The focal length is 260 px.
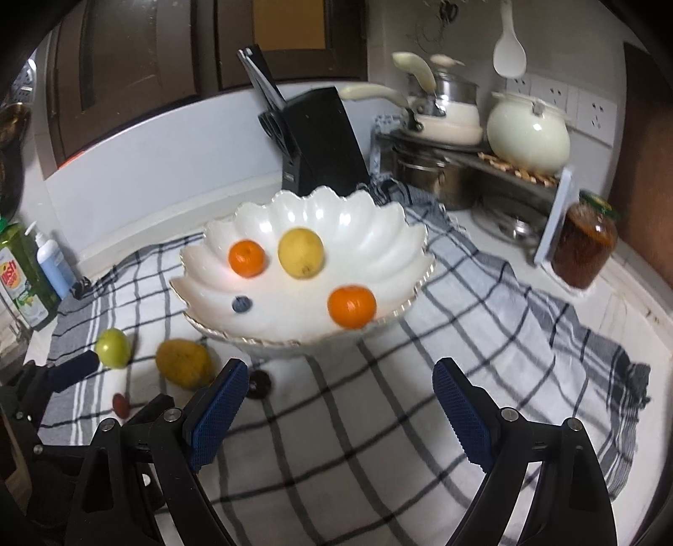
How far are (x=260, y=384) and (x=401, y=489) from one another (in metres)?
0.143

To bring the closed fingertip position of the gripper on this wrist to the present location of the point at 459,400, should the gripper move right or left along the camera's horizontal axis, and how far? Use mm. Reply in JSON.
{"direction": "right", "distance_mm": 43}

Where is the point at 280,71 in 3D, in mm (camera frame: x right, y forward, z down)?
(-130, 410, -477)

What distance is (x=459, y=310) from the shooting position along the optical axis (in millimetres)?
276

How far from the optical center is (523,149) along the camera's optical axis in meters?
0.287

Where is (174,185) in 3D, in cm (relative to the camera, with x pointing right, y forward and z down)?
(-32.3, 40.3, -20.3)

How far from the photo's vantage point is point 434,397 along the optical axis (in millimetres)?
204

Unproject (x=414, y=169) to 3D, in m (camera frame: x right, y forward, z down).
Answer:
(0.139, 0.438, -0.224)

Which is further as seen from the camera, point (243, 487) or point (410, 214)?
point (410, 214)

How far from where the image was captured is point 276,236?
0.371 m

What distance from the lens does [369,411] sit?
0.653ft

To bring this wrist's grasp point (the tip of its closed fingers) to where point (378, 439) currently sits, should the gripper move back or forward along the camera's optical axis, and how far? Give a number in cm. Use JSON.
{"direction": "forward", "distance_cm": 5.1}

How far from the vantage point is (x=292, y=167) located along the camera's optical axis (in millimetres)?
422

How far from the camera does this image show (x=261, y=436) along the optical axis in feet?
0.598

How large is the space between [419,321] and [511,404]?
0.439ft

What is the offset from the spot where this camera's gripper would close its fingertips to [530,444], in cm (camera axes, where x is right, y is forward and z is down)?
(5.5, -7.9, 1.0)

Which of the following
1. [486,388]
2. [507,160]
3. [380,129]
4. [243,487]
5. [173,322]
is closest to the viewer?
[243,487]

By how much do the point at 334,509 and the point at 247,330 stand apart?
188 mm

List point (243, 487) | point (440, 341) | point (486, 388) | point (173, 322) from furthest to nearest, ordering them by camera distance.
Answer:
point (173, 322)
point (440, 341)
point (486, 388)
point (243, 487)

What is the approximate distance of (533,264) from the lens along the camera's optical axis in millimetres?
345

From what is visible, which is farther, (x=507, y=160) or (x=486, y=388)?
(x=507, y=160)

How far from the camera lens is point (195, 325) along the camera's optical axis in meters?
0.185

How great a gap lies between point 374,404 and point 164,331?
26.0 centimetres

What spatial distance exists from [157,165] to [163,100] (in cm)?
13.3

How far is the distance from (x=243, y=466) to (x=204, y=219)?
45.9 centimetres

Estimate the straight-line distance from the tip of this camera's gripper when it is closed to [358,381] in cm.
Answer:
10.5

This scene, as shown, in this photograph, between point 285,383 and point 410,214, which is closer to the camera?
point 285,383
